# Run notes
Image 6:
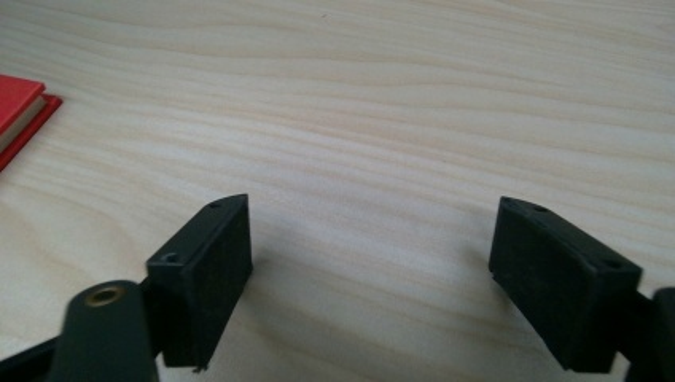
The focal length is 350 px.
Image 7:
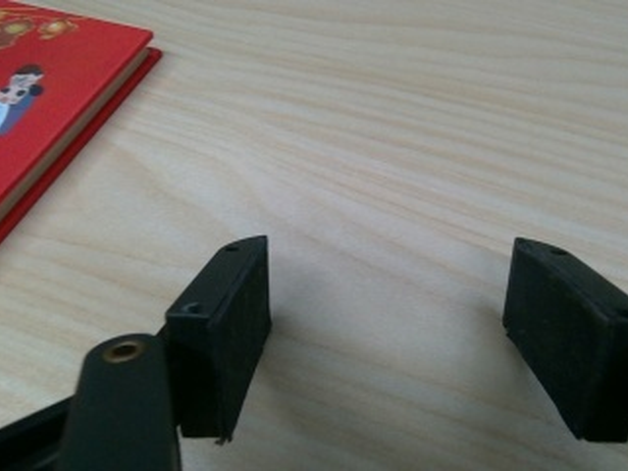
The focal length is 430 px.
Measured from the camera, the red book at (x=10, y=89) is 5.6 inches away.
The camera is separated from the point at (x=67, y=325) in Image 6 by 2.0 inches.
